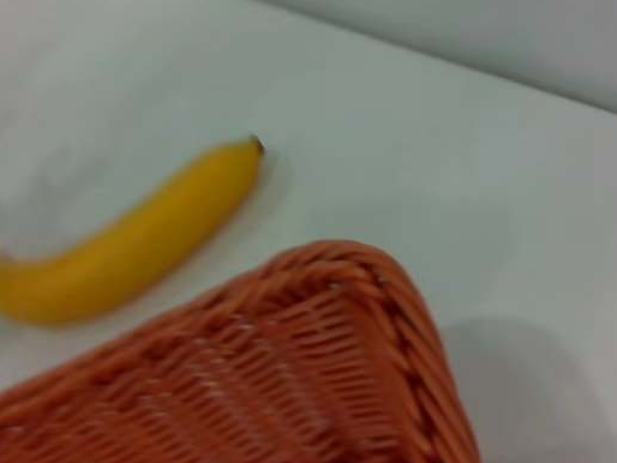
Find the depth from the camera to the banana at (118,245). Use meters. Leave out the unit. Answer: 0.385
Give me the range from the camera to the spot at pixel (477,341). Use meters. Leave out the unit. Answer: 0.336
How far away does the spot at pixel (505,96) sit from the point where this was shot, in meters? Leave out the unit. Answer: 0.409
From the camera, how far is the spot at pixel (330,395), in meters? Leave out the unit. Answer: 0.285
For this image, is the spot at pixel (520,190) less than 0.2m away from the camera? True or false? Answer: false
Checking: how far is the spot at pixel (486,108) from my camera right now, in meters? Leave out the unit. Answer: 0.408
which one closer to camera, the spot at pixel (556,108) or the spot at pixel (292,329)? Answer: spot at pixel (292,329)
